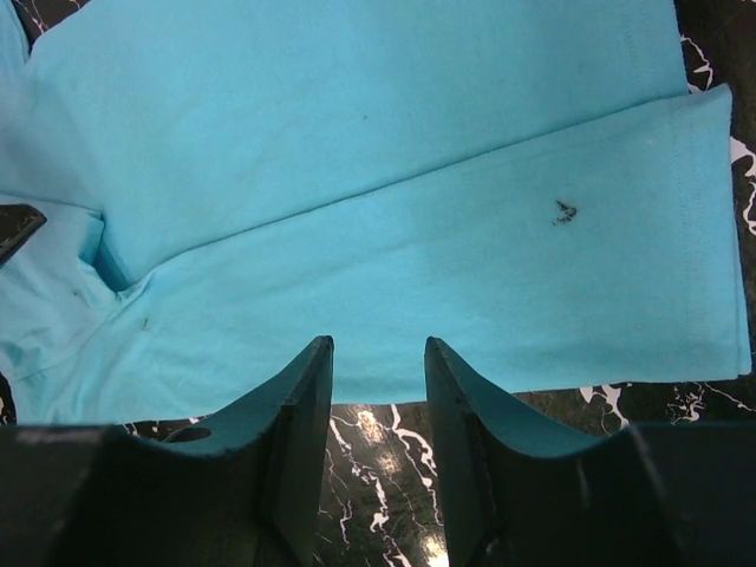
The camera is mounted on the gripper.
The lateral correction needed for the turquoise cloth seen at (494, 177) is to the right.
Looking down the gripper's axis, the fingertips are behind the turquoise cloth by 111 millimetres.
